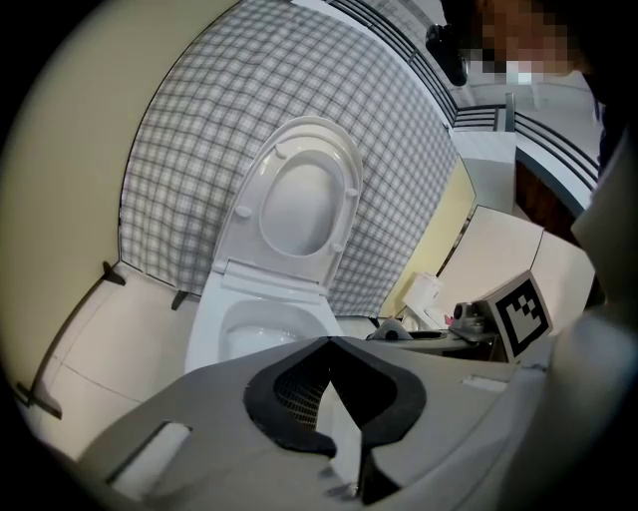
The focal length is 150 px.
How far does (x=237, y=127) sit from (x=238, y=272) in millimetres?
580

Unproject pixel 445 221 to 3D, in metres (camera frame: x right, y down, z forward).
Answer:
(1.121, -0.330, 1.126)

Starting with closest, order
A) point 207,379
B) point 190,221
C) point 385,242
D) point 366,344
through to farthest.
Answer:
point 207,379, point 366,344, point 190,221, point 385,242

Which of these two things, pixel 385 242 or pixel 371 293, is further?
pixel 371 293

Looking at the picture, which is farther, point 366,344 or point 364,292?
point 364,292

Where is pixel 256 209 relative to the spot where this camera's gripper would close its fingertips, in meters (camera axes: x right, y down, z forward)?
(-0.173, -0.176, 0.247)

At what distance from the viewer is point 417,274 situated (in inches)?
49.03

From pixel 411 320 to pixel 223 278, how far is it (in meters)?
1.44

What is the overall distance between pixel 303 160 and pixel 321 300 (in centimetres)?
45.8

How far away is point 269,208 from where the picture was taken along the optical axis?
0.42 meters

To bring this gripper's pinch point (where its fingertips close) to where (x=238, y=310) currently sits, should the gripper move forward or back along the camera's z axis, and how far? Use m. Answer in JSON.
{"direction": "forward", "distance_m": 0.226}

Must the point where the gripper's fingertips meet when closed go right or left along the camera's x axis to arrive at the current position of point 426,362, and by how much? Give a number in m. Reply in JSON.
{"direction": "right", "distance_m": 0.044}

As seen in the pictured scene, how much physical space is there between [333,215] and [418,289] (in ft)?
3.52

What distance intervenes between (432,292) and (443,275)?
0.67 metres

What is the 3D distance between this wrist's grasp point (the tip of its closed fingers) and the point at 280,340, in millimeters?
416

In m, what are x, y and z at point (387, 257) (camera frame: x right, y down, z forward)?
(0.474, 0.005, 1.036)

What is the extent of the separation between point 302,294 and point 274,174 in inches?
13.86

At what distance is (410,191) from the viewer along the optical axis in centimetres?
85.3

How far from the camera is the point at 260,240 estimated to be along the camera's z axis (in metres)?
0.39

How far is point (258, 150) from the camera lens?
20.14 inches

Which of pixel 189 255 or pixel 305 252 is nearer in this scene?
pixel 305 252

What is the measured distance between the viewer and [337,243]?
0.49m

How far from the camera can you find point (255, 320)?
39.7 centimetres

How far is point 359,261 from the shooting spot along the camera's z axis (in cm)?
94.9

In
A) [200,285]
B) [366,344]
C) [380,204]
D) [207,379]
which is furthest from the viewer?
[380,204]

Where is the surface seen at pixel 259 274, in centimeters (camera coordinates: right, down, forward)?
(-17.5, 5.0, 40.9)

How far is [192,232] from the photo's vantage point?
55.3 centimetres
